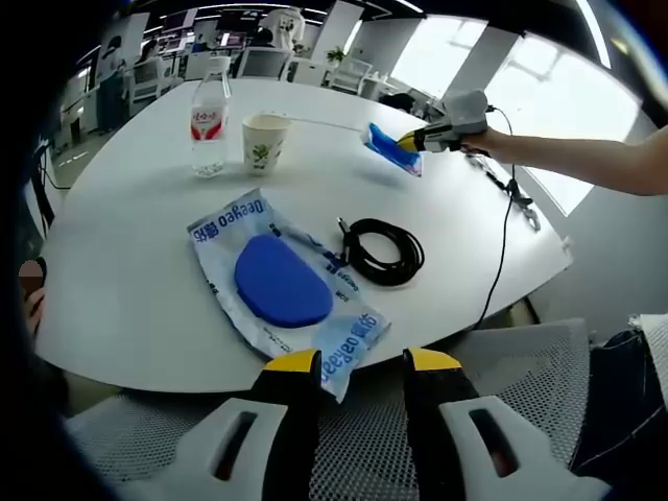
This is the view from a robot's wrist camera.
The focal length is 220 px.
Of the paper cup seen at x=264, y=141 and the spot at x=194, y=300, the one with the larger depth is the paper cup seen at x=264, y=141.
Given the spot at x=186, y=170 and the spot at x=348, y=71, the farther one from the lens is the spot at x=348, y=71.
The camera sees the spot at x=439, y=263 at a depth of 321 mm.
The picture puts the spot at x=477, y=100 at a depth of 233 mm.
Looking through the camera, the spot at x=406, y=283 is about 271 mm away.
